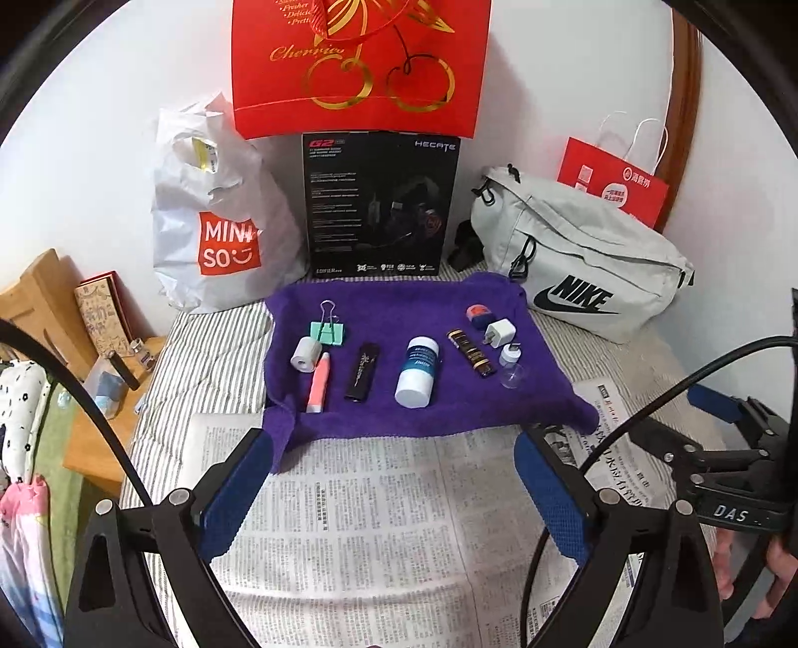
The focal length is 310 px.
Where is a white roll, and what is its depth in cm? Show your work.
Pixel: (305, 354)
Edges: (299, 371), (314, 338)
Span in pixels = √((314 - 299)² + (371 - 338)²) = 36 px
True span ≈ 4.1 cm
Distance from the camera = focal length × true span / span in pixels = 310 × 4.1 / 36 = 35.3 cm
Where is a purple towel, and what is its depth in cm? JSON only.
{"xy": [409, 299], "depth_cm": 42.5}
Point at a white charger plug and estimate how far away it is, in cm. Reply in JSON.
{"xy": [500, 333], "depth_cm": 37.2}
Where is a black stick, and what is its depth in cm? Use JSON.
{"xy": [363, 372], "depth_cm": 33.8}
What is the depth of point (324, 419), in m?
0.273
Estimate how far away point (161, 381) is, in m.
0.321
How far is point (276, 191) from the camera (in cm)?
33.0
